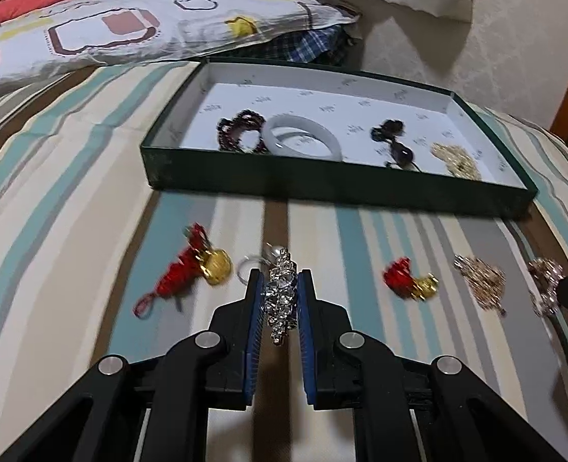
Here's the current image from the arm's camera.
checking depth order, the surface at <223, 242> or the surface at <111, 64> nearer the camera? The surface at <223, 242>.
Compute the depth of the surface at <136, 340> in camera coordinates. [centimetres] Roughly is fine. 14 cm.
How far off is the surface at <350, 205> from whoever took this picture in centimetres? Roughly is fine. 22 cm.
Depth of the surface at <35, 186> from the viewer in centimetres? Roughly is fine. 20 cm.
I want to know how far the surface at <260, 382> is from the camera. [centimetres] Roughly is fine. 13 cm.
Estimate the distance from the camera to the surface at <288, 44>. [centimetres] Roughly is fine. 77 cm.
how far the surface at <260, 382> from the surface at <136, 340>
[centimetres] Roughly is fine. 6 cm.
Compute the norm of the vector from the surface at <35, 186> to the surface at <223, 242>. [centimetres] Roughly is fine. 17 cm.
